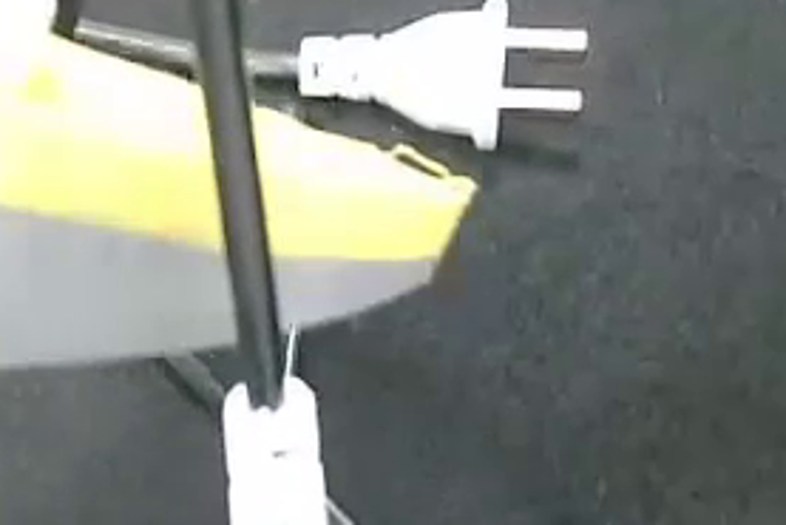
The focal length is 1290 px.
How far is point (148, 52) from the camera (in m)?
0.247
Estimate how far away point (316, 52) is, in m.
0.243
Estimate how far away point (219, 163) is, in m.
0.112
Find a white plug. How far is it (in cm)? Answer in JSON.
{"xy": [432, 72], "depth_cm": 23.5}
